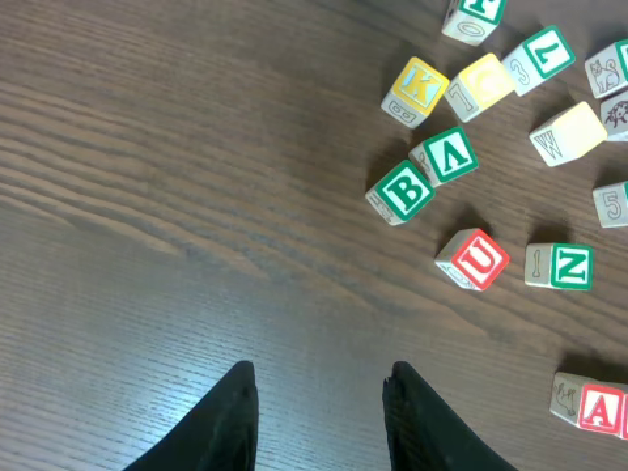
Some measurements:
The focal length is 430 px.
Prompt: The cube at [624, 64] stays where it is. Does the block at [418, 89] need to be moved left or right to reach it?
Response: Right

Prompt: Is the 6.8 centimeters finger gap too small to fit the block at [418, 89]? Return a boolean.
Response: False

